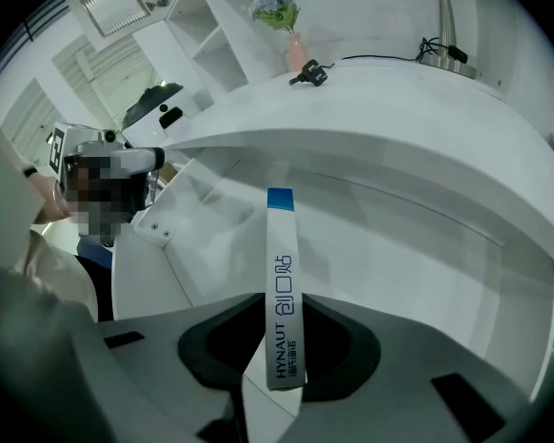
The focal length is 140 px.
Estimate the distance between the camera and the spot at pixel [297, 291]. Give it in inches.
3.6
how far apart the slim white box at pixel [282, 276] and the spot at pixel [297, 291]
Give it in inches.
0.6
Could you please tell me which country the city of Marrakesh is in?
Marrakesh is in Morocco.
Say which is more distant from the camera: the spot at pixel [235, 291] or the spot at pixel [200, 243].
spot at pixel [200, 243]
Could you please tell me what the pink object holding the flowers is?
It is a vase.
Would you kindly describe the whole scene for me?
This is a wide-angle indoor view of a mostly white room, with a gripper at the bottom of the picture and a curved white surface beyond it. A slim box with printed lettering is in front of the gripper, and flowers and a dark cable are near the back. On the left there is some equipment, along with a pixelated area and shelving behind it.
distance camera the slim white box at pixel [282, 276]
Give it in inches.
3.8
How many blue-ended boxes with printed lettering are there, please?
Just one.
